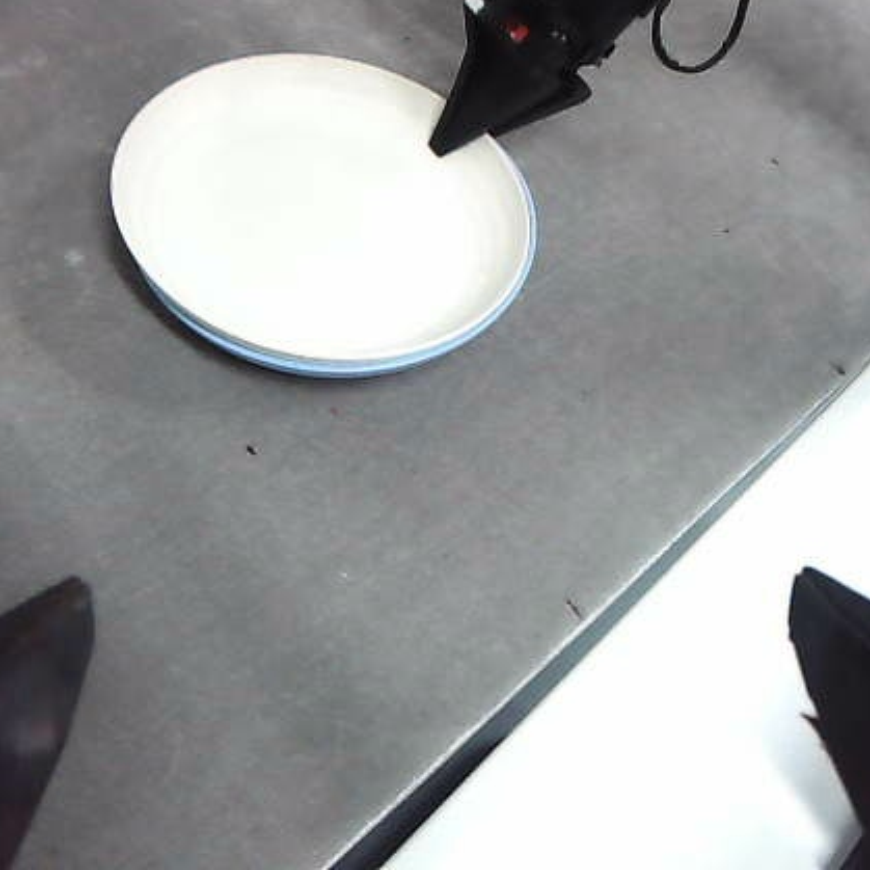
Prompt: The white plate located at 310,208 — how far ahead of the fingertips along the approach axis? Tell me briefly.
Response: Roughly 38 cm.

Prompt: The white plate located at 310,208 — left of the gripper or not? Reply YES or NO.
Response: YES.

